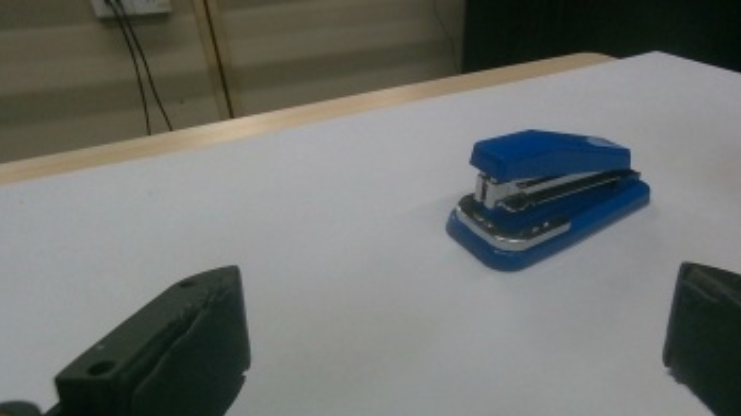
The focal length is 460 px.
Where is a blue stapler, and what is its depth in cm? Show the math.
Location: (557, 185)
Edges: (448, 231), (619, 146)
Apparent size = √((619 − 448)² + (231 − 146)²) = 191 px
Actual size ≈ 11.4 cm
Distance = focal length × actual size ÷ apparent size = 460 × 11.4 ÷ 191 = 27.5 cm
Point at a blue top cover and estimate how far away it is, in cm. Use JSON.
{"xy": [527, 153], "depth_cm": 22.8}
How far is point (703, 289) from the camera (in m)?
0.08
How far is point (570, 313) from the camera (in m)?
0.22
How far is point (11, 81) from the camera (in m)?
1.06
